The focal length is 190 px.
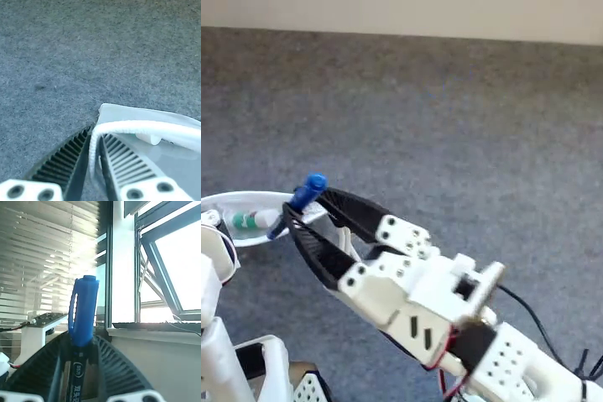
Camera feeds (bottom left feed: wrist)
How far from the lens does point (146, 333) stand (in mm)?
637

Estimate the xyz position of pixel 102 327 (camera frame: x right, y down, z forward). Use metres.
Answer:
(0.010, 0.119, 0.860)

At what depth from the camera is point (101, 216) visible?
981 millimetres

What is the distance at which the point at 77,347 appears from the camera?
0.120 m

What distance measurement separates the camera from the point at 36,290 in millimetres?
753

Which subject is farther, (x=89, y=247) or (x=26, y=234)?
(x=89, y=247)

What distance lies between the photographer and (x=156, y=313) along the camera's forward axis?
105.9 centimetres

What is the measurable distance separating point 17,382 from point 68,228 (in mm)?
881

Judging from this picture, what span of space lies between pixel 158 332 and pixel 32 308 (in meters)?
0.472

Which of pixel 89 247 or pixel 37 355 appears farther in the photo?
pixel 89 247

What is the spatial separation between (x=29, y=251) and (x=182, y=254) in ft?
2.372

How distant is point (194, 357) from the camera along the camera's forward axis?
20.34 inches

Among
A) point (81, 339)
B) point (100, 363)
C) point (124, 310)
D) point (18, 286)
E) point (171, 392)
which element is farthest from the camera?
point (124, 310)

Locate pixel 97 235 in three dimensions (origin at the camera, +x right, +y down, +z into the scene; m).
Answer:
(-0.016, -0.333, 0.956)

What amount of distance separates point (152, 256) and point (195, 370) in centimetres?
67.7

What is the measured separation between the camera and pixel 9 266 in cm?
70.8

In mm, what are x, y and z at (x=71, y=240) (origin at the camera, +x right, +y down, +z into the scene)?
(-135, -281, 872)

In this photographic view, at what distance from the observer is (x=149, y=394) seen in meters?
0.078

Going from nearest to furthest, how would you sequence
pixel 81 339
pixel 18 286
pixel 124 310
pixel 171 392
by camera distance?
pixel 81 339 → pixel 171 392 → pixel 18 286 → pixel 124 310

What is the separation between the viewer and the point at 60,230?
0.848 metres

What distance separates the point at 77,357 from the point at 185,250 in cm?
97.1

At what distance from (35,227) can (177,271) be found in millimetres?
720

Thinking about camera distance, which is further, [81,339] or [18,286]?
[18,286]
